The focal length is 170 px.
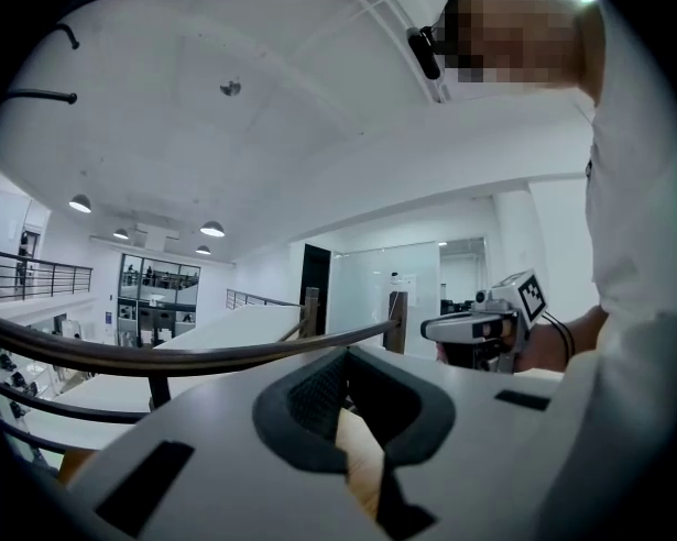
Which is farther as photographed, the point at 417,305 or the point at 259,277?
the point at 259,277

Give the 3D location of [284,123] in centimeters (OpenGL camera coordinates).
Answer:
(-83.8, 225.7, -196.1)

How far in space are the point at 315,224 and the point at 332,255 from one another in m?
2.131

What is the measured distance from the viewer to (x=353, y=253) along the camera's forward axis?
449.7 centimetres

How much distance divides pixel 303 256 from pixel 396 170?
2.702 meters

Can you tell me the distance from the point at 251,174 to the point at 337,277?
334.4cm

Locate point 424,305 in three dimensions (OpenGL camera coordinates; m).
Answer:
(1.708, -0.700, -3.046)

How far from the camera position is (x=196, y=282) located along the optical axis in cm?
565.7

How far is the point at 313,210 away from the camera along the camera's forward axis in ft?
8.321

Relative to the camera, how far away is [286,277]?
3470 mm

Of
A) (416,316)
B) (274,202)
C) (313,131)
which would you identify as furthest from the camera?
(274,202)

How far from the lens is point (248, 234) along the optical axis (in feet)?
15.101

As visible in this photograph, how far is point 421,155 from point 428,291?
2.474 meters

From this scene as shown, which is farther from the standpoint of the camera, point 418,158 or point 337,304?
point 337,304

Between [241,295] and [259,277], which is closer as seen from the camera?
[259,277]

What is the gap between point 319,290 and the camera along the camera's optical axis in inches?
169.12

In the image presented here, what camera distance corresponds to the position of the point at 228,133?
1974 millimetres

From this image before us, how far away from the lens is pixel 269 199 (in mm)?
3859

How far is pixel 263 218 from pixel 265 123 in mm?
2372

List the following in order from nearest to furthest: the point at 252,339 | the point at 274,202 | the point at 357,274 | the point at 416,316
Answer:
the point at 252,339
the point at 416,316
the point at 274,202
the point at 357,274

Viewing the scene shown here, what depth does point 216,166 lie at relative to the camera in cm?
266.0

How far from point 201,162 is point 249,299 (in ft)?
12.467

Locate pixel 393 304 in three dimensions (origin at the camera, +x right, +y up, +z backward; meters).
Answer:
(0.529, -0.326, -1.532)
